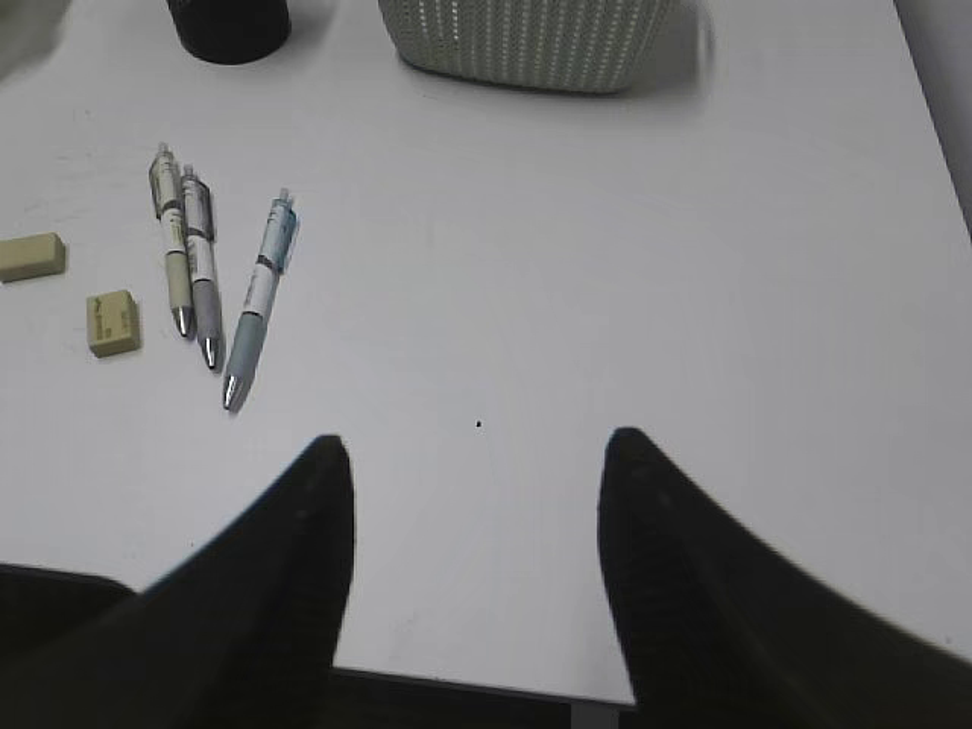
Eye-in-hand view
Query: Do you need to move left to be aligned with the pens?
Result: Yes
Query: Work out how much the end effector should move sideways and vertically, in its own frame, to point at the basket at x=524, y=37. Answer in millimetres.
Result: Right: 33 mm / up: 51 mm
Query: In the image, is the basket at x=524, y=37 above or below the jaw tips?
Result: Above
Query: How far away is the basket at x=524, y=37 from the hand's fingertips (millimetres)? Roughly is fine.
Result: Approx. 393 mm
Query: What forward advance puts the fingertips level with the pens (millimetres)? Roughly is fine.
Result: Approx. 265 mm
